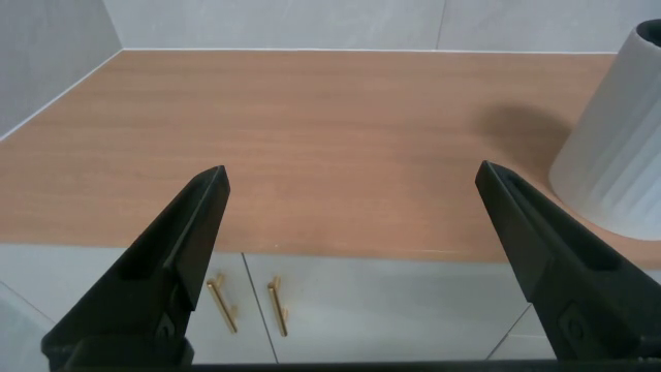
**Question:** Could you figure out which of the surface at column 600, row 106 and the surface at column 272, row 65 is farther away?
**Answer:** surface at column 272, row 65

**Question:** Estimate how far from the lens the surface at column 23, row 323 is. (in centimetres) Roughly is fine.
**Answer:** 53

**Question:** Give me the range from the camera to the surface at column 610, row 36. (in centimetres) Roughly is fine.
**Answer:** 68

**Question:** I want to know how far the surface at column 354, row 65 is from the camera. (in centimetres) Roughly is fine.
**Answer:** 67

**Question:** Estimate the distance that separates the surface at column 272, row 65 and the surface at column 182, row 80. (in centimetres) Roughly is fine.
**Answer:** 18

